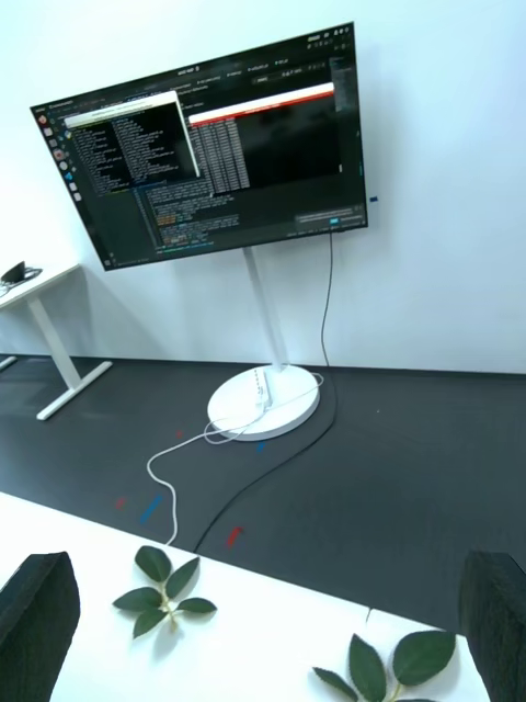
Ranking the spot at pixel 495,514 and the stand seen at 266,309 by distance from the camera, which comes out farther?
stand seen at 266,309

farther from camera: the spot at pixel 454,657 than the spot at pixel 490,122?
no

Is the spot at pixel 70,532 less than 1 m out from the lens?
yes

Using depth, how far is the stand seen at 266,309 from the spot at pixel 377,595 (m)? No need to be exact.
1.3

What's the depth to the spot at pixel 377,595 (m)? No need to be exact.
1.2

